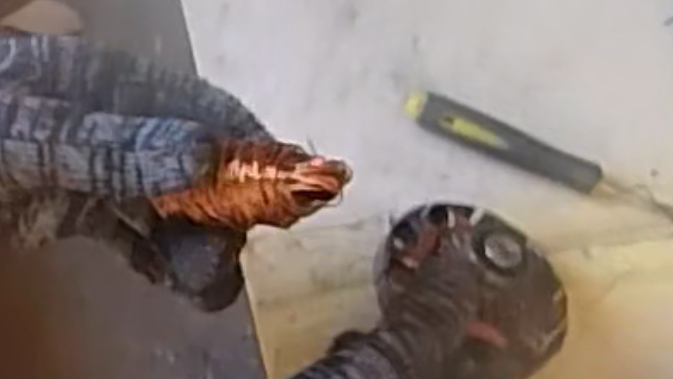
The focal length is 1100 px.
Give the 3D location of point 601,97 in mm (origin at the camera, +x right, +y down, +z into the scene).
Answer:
(116, -41, 505)

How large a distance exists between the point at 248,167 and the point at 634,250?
9.06 inches

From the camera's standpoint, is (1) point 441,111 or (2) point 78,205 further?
(1) point 441,111

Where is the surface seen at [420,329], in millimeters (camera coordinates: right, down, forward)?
(29, 49, 393)

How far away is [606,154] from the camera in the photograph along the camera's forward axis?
1.643ft

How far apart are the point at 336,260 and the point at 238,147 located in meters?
0.155

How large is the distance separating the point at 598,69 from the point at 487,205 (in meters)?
0.082

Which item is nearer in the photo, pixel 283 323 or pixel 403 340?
pixel 403 340

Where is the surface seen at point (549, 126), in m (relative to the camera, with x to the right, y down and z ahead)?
(0.093, -0.028, 0.499)

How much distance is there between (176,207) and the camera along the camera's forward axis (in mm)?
343

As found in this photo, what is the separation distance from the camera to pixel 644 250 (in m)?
0.497

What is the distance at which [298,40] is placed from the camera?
49.9 cm

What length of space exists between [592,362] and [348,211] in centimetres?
11.9

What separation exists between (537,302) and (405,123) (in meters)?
0.102

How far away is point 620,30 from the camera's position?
511 millimetres

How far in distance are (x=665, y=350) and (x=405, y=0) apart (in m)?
0.187

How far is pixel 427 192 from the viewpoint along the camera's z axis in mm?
484

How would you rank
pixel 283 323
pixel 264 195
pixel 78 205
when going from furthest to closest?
1. pixel 283 323
2. pixel 78 205
3. pixel 264 195

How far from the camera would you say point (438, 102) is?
1.602 ft

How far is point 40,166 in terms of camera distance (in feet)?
1.043

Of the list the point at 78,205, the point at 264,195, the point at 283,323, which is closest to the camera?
the point at 264,195

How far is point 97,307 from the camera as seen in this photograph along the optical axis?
88.5 centimetres

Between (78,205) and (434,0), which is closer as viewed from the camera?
(78,205)
